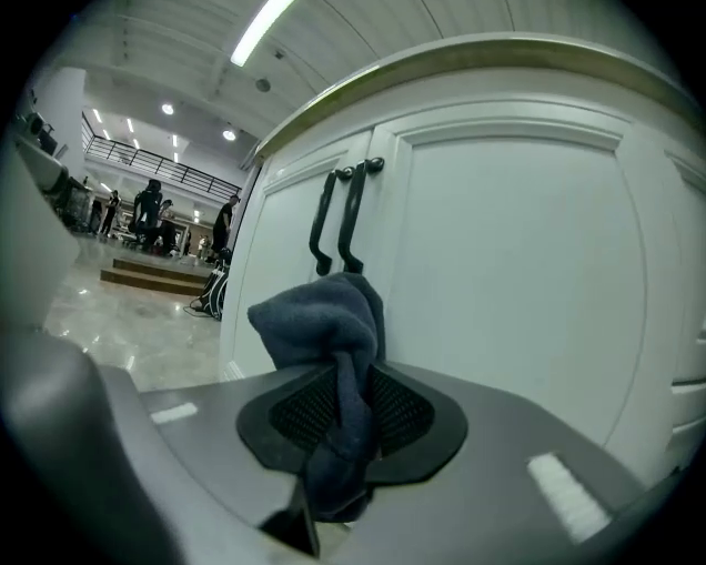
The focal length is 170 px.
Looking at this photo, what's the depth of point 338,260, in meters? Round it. 0.15 meters
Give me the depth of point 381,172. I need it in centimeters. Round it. 14 centimeters
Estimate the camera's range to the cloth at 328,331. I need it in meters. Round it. 0.09 meters
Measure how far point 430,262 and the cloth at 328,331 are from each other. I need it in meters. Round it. 0.08 meters
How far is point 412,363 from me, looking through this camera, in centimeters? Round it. 10 centimeters
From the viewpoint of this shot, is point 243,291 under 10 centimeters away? no
